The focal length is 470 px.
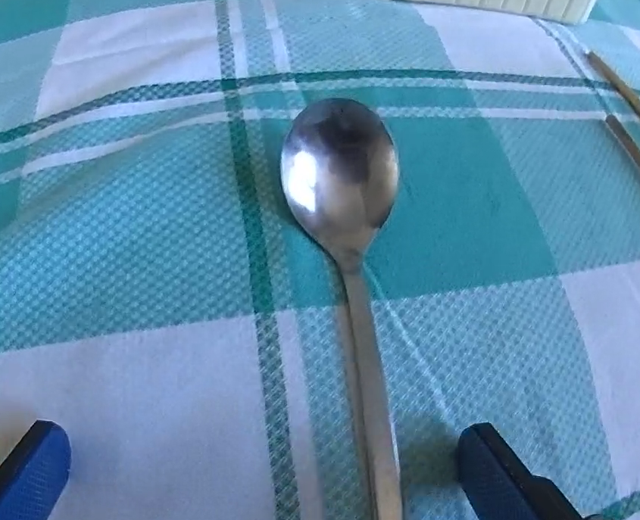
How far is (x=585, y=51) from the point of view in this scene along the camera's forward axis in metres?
0.218

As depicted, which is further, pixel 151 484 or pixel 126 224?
pixel 126 224

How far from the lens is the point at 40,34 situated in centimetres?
18.5

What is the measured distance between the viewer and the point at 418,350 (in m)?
0.124

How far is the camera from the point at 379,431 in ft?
0.363

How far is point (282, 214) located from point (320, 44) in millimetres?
92

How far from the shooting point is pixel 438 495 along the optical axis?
0.106 metres

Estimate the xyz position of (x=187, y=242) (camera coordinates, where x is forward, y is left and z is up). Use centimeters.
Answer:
(13.3, 3.9, 0.5)

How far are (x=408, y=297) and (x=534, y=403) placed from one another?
1.91 inches

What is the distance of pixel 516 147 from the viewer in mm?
169

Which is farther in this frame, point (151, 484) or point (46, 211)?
point (46, 211)

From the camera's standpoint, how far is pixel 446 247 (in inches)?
5.59

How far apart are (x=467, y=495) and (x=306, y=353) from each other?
0.056m

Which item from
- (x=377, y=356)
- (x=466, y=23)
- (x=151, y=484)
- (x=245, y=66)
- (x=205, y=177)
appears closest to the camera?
(x=151, y=484)

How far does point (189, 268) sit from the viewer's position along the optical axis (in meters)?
0.129

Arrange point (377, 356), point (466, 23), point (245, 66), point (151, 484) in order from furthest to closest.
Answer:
1. point (466, 23)
2. point (245, 66)
3. point (377, 356)
4. point (151, 484)

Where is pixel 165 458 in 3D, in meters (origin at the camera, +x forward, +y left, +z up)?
(0.103, 0.037, -0.049)

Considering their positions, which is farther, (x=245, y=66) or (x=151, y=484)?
(x=245, y=66)

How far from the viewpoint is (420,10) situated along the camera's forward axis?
0.212 meters

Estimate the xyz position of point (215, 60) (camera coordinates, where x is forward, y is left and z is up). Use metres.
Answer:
(0.176, 0.040, 0.082)

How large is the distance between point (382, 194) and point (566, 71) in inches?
6.00

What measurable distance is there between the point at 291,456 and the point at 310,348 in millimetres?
29
